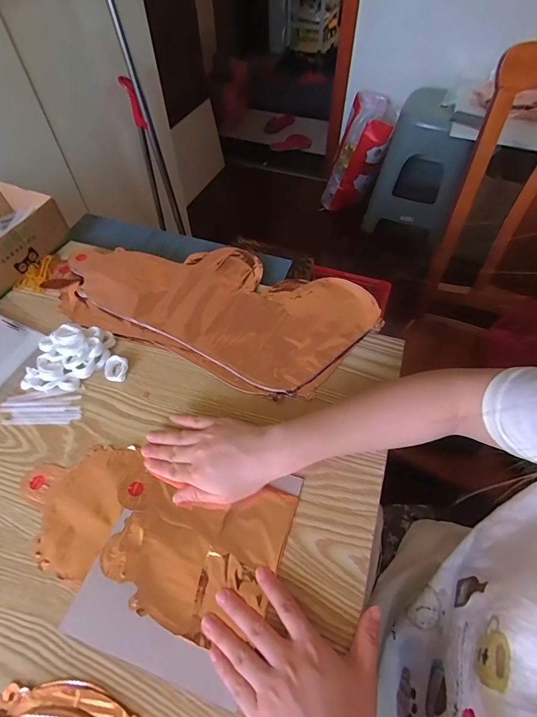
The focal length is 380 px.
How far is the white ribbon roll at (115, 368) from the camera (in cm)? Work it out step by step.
Opposite edges: (115, 354), (115, 382)
Real size ≈ 3.4 cm
Size in the image = 382 - 354 = 28 px
Distance from the camera = focal length * real size / size in the image = 380 * 3.4 / 28 = 46.1 cm
